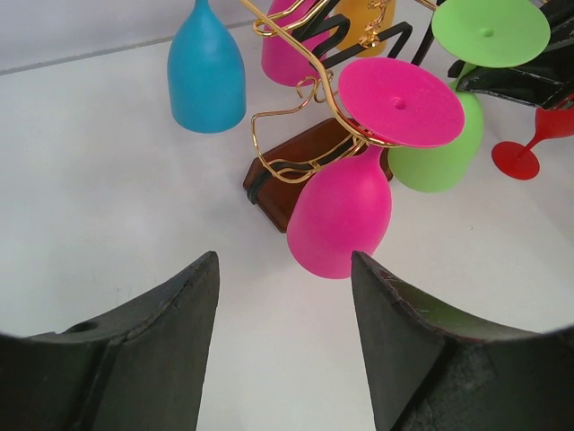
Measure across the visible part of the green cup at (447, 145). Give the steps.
Actual size ~ 9.5 cm
Edges: (404, 184), (482, 115)
Size in pixels = sqrt((482 - 404)**2 + (184 - 115)**2) = 104 px
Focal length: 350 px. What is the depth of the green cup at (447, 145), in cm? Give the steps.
Depth = focal length * actual size / size in pixels = 350 * 9.5 / 104 = 32.0 cm
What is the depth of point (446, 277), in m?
0.440
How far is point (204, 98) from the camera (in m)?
0.320
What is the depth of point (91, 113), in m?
0.531
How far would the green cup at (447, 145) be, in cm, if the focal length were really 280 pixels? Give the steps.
Depth = focal length * actual size / size in pixels = 280 * 9.5 / 104 = 25.6 cm
